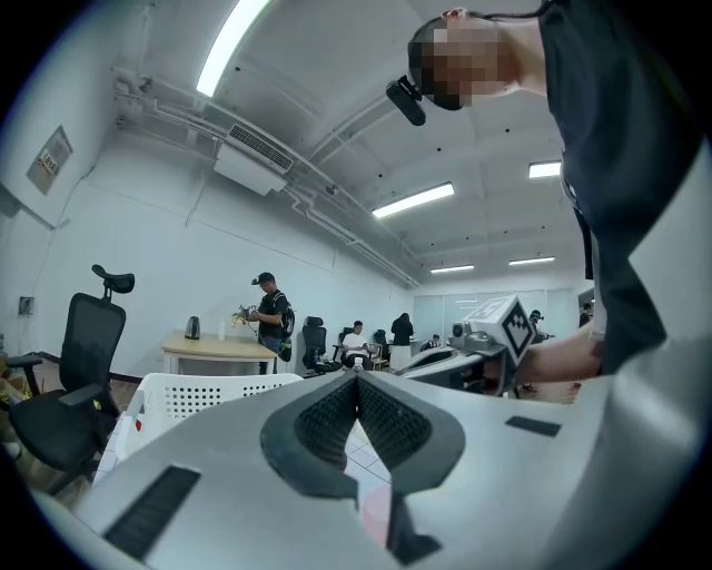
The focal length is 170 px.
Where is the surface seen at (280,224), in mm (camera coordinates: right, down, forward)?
(-1271, -1069, 2651)

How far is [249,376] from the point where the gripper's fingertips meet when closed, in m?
0.376

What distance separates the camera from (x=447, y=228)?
12.948 feet

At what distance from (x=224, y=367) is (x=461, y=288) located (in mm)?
6310

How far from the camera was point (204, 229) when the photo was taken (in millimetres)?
1748

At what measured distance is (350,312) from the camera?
3777 mm

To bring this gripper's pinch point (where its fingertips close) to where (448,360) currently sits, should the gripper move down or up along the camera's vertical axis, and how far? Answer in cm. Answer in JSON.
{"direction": "down", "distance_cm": 3.4}

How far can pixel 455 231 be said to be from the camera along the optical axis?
399.0cm

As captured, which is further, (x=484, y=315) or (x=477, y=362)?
(x=484, y=315)

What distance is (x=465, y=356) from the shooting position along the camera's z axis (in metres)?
0.171

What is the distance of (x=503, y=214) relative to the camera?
2.930 m

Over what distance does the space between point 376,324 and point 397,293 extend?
1.605m

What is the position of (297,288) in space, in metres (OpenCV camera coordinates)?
(-1.004, 0.037, 2.843)

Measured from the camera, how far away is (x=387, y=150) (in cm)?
215.3

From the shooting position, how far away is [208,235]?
5.900 feet

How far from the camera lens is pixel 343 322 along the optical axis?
3580 millimetres

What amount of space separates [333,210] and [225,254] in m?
2.099

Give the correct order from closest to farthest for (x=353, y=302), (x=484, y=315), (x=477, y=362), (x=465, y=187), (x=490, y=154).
(x=477, y=362), (x=484, y=315), (x=490, y=154), (x=465, y=187), (x=353, y=302)

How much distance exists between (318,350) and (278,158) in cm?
291.1

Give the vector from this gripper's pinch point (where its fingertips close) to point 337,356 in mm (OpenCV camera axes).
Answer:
(-375, 1400, 3226)

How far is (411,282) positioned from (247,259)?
15.858 ft

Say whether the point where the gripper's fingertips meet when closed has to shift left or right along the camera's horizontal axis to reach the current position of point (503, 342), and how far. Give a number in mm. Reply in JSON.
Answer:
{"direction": "right", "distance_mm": 161}

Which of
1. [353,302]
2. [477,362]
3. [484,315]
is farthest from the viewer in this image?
[353,302]

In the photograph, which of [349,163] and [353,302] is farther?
[353,302]

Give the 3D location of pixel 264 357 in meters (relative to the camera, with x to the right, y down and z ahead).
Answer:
(-0.841, 0.657, 1.381)

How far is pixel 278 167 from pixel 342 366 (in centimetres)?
330.5
